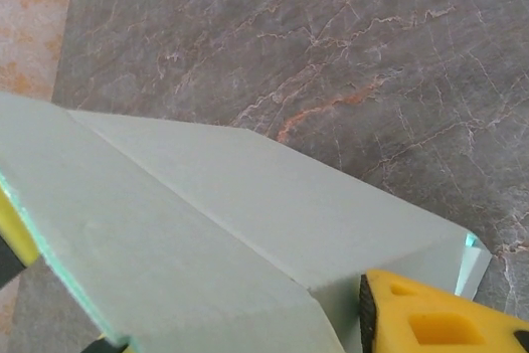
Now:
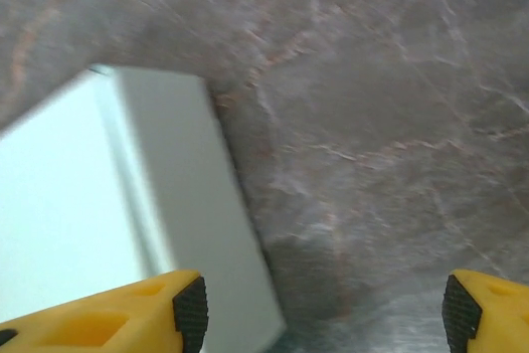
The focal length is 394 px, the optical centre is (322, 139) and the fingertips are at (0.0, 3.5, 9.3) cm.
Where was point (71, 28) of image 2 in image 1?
[343, 128]
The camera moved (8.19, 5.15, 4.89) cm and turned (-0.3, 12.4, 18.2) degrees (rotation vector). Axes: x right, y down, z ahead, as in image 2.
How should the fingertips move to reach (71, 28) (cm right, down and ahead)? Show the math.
Same point in image 1: (343, 128)
Lens distortion: small
With the camera's turn undone = (343, 128) rotated by (0.3, -12.4, -18.2) degrees = (254, 133)
Parallax in x = 254 - 71 = 183 px
Pixels from centre = 254 - 322 = -68 px
Depth = (focal length × move right - pixels from centre × move ahead) / parallax = (394 × 8.19 - (-68) × 4.89) / 183 = (3226.86 - (-332.52)) / 183 = 3559.38 / 183 = 19.5 cm
Right of the camera ≈ -12.6 cm
Down from the camera ≈ -5.6 cm
From the fingertips = (right, down, depth) - fingertips = (-12.6, -5.6, 19.5) - (0.0, 3.5, 9.3) = (-12.6, -9.1, 10.2) cm
Between the fingers? no
